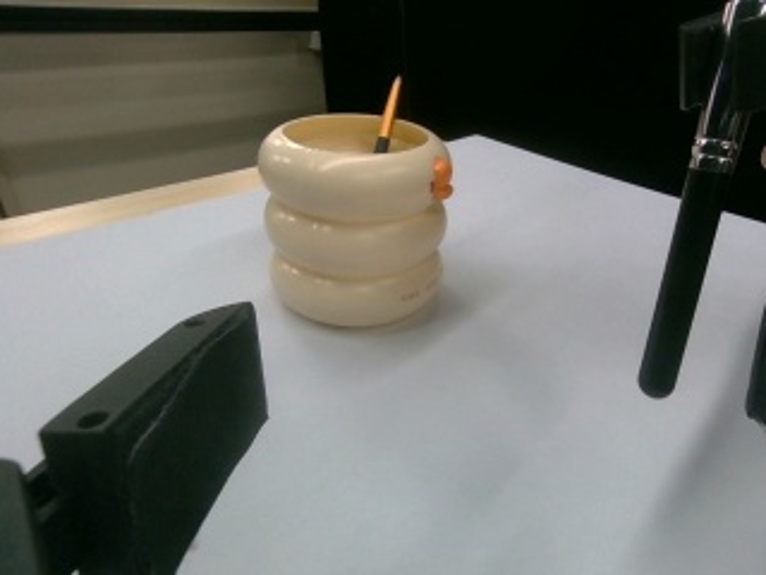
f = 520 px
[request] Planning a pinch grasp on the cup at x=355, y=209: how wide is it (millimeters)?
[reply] Roughly 98 mm
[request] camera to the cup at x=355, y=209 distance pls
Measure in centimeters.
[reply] Roughly 25.2 cm
